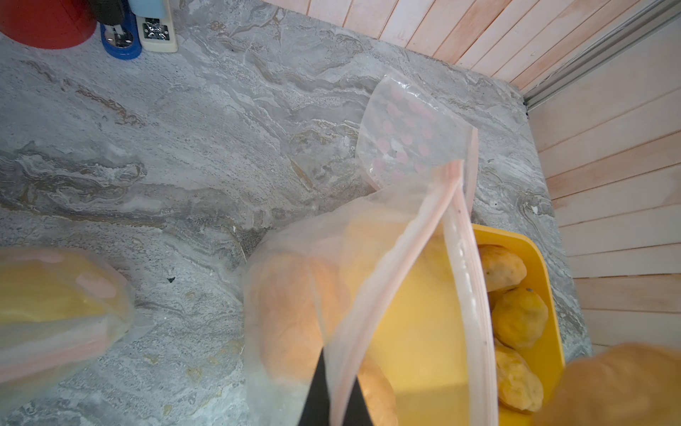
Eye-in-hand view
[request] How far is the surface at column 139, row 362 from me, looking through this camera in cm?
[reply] 22.7
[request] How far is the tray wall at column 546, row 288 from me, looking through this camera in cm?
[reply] 35.3
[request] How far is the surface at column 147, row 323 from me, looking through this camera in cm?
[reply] 23.6
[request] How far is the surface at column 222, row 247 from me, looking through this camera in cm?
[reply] 27.5
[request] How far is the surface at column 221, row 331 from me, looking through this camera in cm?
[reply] 25.6
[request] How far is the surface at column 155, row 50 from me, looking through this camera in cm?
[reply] 29.9
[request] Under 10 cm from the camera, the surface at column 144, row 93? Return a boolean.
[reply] False
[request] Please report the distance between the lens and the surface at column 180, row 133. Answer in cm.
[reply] 28.8
